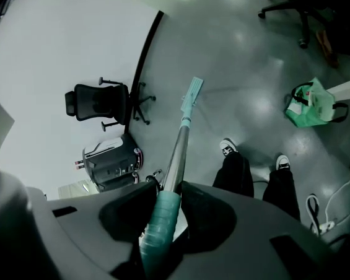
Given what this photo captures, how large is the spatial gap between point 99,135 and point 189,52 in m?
1.992

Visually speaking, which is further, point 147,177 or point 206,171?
point 147,177

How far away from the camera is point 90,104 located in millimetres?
998

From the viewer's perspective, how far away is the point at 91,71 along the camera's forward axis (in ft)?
2.637

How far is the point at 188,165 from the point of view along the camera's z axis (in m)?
1.086

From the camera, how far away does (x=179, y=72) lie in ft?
2.912

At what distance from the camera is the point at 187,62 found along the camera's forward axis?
796mm

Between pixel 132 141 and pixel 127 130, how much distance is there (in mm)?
349

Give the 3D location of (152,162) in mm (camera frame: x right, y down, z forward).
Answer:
(-388, 400, 1603)

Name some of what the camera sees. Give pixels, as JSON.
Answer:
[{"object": "green bag", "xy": [308, 102]}]

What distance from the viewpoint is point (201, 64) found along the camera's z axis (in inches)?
28.08

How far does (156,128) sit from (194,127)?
60.9 centimetres

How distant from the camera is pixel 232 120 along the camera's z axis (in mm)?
685

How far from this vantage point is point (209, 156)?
0.881 m

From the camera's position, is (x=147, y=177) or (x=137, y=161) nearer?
(x=147, y=177)

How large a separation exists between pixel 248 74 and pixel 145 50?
1.488 m

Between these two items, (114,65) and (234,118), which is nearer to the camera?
(234,118)

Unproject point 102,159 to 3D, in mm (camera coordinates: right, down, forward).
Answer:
(-1242, 344, 1372)
